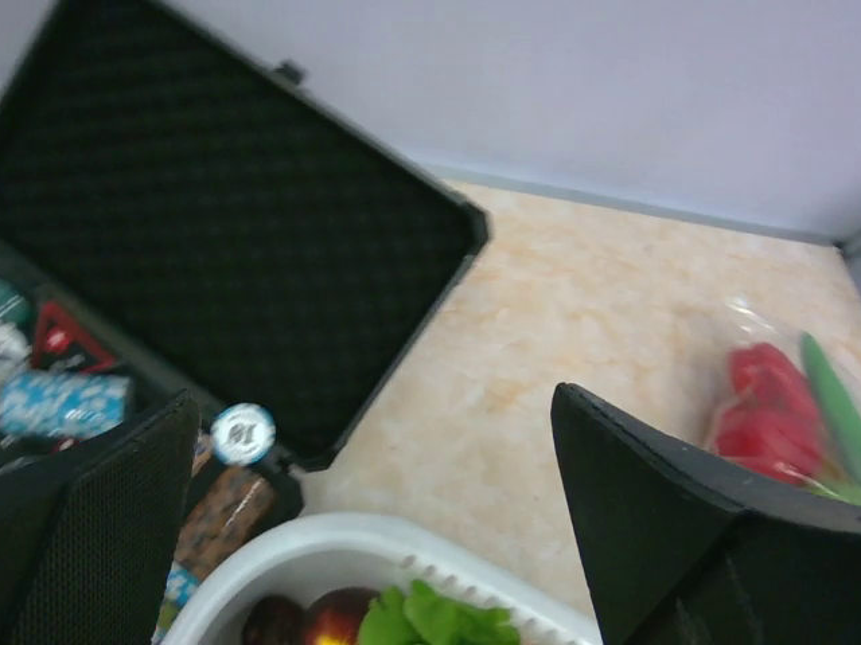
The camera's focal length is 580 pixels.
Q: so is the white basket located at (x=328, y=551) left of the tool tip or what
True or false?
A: true
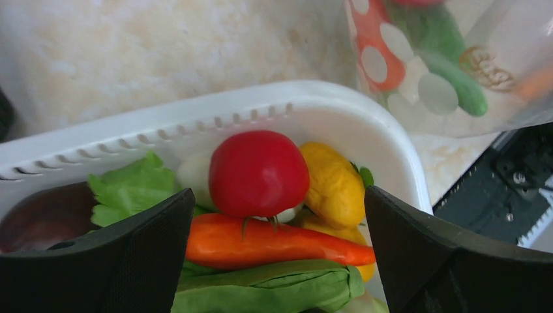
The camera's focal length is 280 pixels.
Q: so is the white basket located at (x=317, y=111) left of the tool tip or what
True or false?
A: false
